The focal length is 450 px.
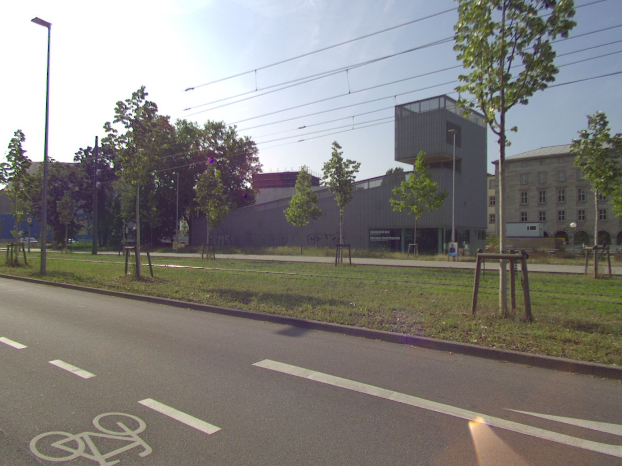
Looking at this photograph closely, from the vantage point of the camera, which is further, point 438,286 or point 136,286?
point 438,286

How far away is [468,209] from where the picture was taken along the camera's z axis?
138 ft

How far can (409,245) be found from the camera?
1360 inches

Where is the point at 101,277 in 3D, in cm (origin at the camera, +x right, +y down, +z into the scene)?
(-693, 146, 1443)

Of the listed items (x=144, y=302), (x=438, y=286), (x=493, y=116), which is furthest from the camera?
(x=438, y=286)

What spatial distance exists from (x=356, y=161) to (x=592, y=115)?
9136 millimetres

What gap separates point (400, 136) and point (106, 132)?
104ft

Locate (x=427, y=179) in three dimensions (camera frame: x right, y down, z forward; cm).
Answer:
(886, -396, 3489)

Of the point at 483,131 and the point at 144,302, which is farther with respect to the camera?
the point at 483,131

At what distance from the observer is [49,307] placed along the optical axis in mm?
9117

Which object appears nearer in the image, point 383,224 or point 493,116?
point 493,116

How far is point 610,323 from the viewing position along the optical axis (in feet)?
21.8

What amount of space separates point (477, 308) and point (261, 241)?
45.9 m

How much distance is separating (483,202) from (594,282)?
32.3m

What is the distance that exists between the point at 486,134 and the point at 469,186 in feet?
22.1

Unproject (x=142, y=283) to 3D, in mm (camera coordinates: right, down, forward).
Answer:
(-4700, 1381, 12221)

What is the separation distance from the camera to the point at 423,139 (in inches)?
1557

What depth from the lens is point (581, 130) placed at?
16.1 m

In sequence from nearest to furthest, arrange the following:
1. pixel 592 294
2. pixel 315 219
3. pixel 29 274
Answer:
1. pixel 592 294
2. pixel 29 274
3. pixel 315 219

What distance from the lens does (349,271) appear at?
687 inches

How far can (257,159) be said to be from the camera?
75.7m

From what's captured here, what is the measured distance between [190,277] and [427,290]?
7.57m

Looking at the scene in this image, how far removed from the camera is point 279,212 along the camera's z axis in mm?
50892
